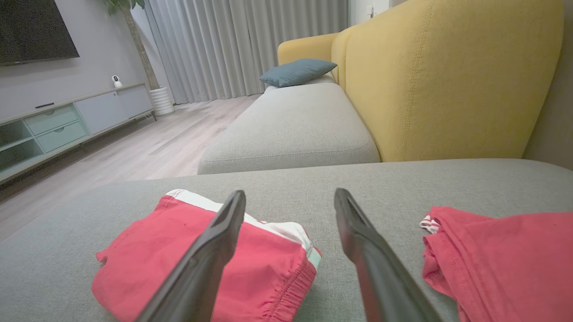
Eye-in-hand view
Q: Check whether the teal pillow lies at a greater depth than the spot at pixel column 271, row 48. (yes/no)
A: no
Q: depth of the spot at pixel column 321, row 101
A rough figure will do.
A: 3 ft
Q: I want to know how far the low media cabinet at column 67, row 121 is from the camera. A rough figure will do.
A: 6 ft
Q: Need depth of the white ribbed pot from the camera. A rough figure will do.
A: 10 ft
